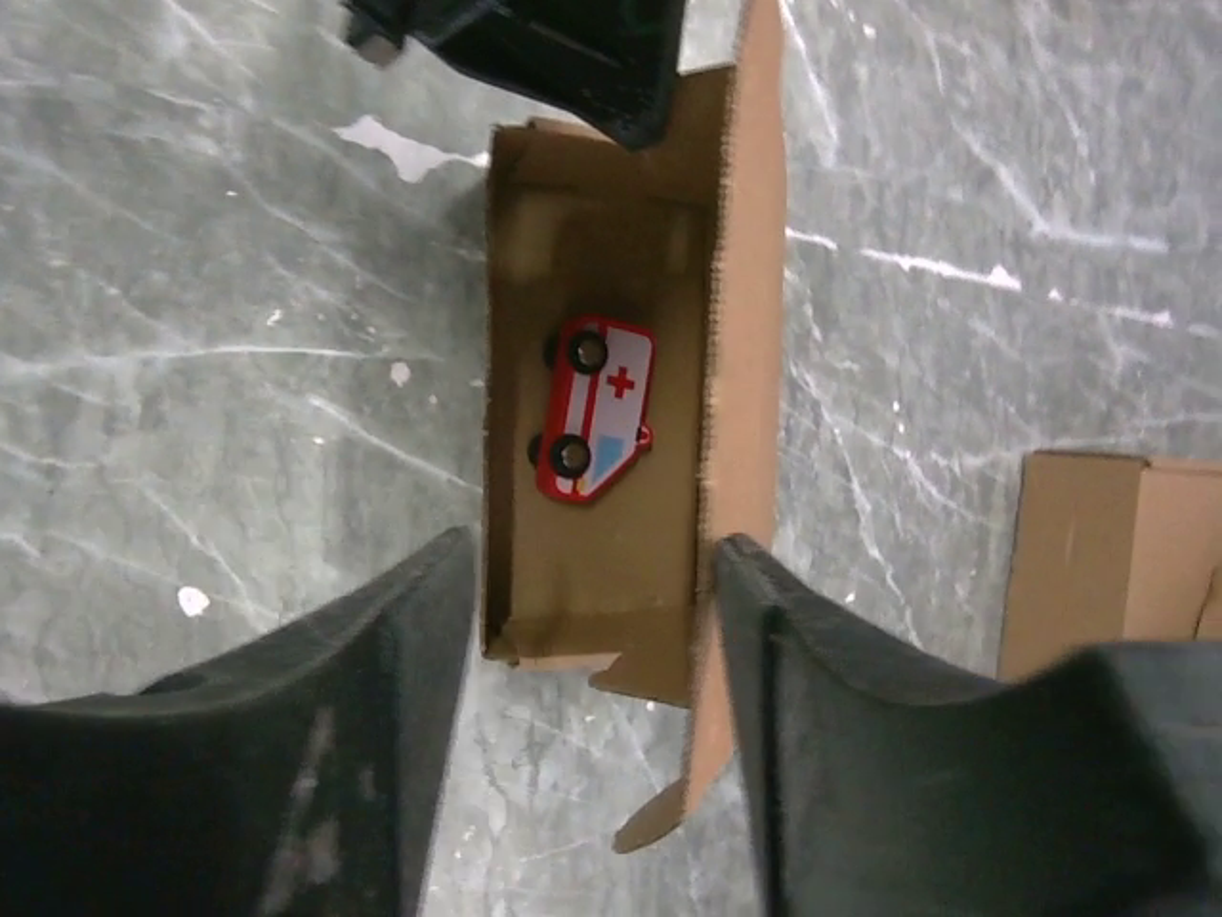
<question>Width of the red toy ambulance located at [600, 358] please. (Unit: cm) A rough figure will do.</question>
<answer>approximately 4 centimetres</answer>
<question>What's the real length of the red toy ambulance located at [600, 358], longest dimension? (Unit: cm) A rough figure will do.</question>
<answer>approximately 7 centimetres</answer>
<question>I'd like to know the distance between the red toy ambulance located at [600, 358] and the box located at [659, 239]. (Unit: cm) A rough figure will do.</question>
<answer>approximately 6 centimetres</answer>
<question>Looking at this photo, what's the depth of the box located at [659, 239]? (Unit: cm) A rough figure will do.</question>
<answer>approximately 30 centimetres</answer>
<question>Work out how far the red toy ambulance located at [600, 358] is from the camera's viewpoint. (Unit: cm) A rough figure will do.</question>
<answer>approximately 28 centimetres</answer>
